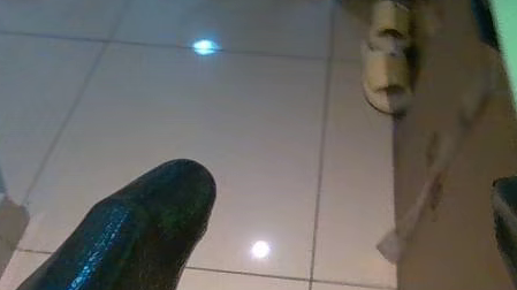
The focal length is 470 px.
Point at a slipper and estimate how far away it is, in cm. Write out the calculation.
Position in the image: (388, 68)
Edges: (387, 51), (387, 113)
Size in the image = 113 - 51 = 62 px
Physical size: about 13.6 cm
Distance = focal length * physical size / size in the image = 470 * 13.6 / 62 = 103.1 cm
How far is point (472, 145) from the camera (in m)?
0.473
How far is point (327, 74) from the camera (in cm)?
105.9
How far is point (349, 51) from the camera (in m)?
1.103
